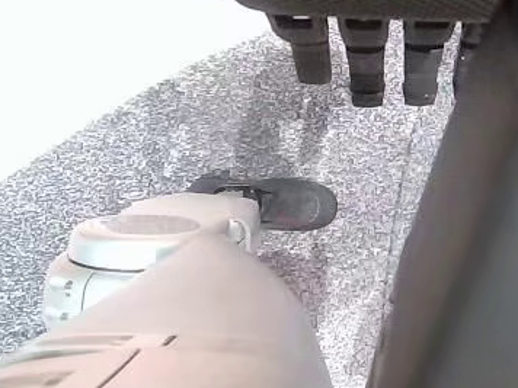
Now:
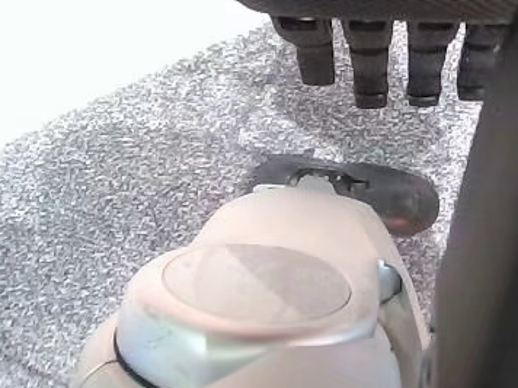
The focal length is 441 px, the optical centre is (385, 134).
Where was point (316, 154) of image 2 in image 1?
[233, 175]
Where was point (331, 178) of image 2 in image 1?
[245, 191]
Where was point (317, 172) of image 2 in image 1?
[233, 188]
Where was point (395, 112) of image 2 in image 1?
[294, 131]
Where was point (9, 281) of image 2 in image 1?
out of view
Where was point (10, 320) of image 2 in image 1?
out of view
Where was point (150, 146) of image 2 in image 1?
[90, 189]
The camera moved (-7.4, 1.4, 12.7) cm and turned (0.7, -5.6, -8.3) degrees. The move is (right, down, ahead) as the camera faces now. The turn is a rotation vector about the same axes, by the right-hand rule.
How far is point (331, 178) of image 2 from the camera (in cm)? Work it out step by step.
Match in image 1: (245, 191)
Lens distortion: small
Corrected for the turn = (245, 191) rotated by (-0.7, 5.6, 8.3) degrees = (284, 178)
Disparity in x = 284 - 331 = -47 px
Pixels from centre = 284 - 385 = -101 px
Depth = (focal length · move right - pixels from centre · move ahead) / disparity = (441 · (-7.4) - (-101) · 12.7) / (-47) = (-3263.4 - (-1282.7)) / (-47) = -1980.7 / (-47) = 42.1 cm
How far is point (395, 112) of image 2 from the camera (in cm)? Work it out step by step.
Match in image 1: (294, 131)
Lens distortion: small
Corrected for the turn = (294, 131) rotated by (-0.7, 5.6, 8.3) degrees = (339, 127)
Disparity in x = 339 - 395 = -56 px
Pixels from centre = 339 - 385 = -46 px
Depth = (focal length · move right - pixels from centre · move ahead) / disparity = (441 · (-7.4) - (-46) · 12.7) / (-56) = (-3263.4 - (-584.2)) / (-56) = -2679.2 / (-56) = 47.8 cm
